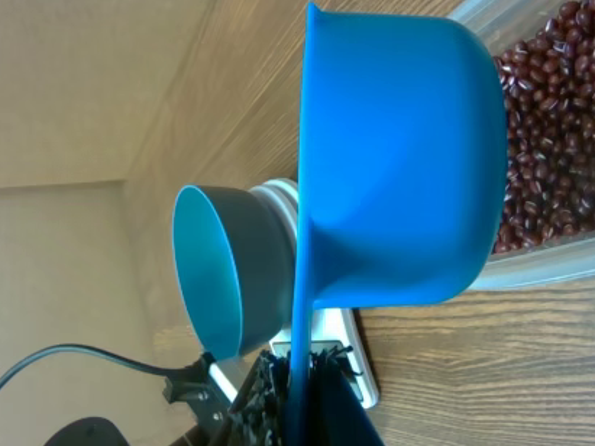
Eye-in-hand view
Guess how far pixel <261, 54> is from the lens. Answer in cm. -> Somewhere near 48.6cm.
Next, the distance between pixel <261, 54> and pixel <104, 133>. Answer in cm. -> About 46.5cm apart.
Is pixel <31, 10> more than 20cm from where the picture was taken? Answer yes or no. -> Yes
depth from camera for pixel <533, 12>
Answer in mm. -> Somewhere near 188mm.
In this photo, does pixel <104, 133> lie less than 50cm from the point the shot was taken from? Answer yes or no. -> No
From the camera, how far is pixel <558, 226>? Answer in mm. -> Depth: 205mm.
